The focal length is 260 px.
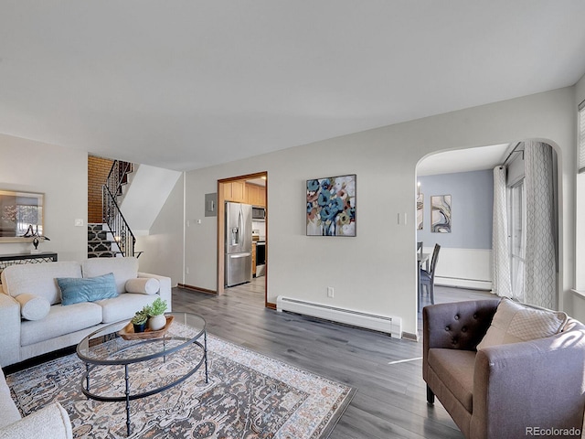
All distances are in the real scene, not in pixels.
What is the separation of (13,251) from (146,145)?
7.60 ft

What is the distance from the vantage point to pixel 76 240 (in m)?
4.16

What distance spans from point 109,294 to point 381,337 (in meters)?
3.20

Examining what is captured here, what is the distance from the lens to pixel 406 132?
120 inches

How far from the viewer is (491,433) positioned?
1215 millimetres

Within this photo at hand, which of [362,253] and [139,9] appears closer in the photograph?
[139,9]

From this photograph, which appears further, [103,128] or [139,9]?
[103,128]

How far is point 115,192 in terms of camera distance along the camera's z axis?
6.10m

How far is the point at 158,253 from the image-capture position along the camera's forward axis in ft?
19.8

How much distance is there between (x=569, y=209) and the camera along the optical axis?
2248 millimetres

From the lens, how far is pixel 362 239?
3.34 meters

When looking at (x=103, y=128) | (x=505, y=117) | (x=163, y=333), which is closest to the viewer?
(x=163, y=333)

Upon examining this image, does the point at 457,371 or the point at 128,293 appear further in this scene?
the point at 128,293

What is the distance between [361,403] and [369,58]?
2546mm

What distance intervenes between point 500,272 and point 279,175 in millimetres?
4426

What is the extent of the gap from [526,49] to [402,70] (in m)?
0.79

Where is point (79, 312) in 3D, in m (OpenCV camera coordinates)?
(-2.09, 0.91, 2.56)

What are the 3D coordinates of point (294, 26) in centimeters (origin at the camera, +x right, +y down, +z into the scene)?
(1, -120, 162)

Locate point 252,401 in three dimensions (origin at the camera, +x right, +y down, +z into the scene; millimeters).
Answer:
(-295, 1348, 1931)

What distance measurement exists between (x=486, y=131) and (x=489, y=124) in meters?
0.06

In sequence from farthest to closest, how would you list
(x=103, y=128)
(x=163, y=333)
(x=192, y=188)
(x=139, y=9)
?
(x=192, y=188)
(x=103, y=128)
(x=163, y=333)
(x=139, y=9)

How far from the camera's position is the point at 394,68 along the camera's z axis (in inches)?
79.9

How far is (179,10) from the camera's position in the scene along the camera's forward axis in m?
1.49
